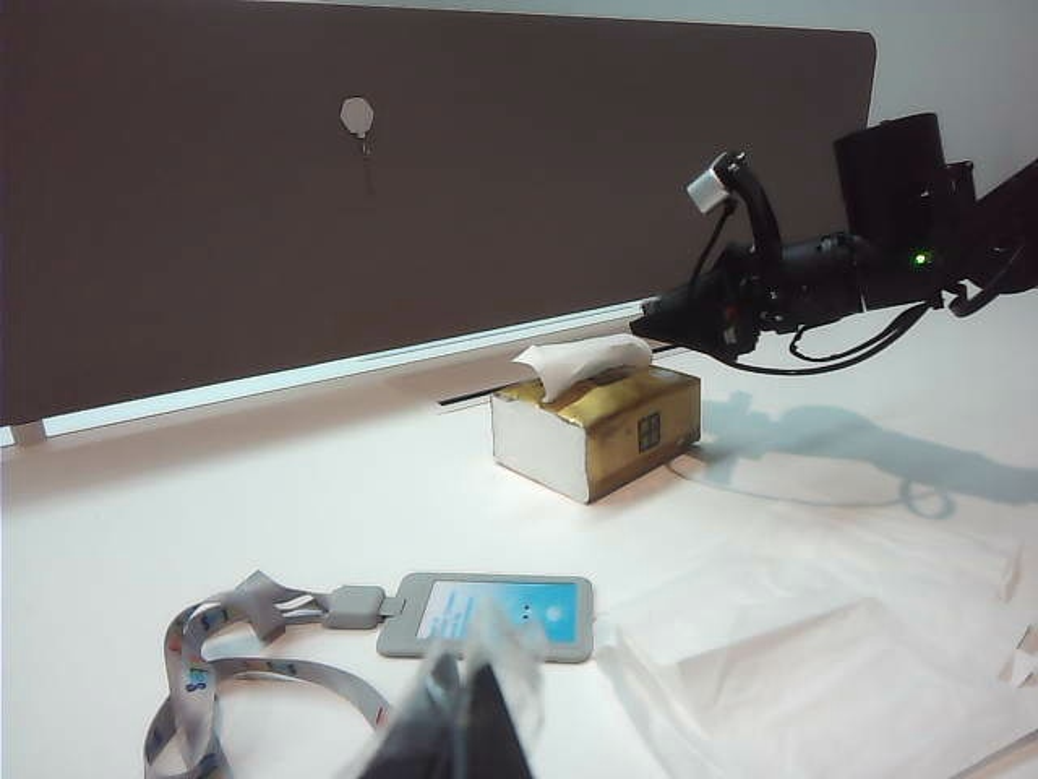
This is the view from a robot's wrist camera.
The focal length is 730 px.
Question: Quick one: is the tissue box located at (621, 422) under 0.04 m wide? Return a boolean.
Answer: False

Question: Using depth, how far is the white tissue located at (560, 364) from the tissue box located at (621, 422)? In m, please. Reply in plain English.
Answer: The distance from the white tissue located at (560, 364) to the tissue box located at (621, 422) is 0.059 m.

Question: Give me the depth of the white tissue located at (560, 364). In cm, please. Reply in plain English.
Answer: Seen from the camera, the white tissue located at (560, 364) lies at a depth of 51.6 cm.

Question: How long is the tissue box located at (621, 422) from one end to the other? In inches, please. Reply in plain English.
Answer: The estimate for the length of the tissue box located at (621, 422) is 6.6 in.

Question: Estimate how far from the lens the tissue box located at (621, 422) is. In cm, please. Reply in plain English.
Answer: The tissue box located at (621, 422) has a depth from the camera of 51.4 cm.

